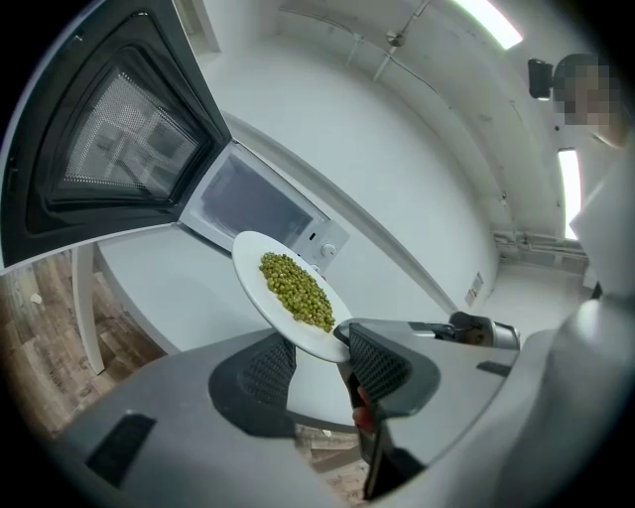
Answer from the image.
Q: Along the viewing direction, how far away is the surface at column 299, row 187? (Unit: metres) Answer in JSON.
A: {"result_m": 1.351}
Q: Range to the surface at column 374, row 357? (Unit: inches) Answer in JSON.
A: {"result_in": 3.0}
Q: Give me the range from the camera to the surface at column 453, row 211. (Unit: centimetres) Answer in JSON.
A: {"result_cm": 151.8}
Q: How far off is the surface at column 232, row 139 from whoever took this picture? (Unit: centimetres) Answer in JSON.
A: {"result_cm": 26.4}
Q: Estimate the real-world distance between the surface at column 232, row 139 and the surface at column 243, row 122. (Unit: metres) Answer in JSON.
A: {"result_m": 1.388}
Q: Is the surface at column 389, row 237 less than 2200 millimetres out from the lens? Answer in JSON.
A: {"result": true}
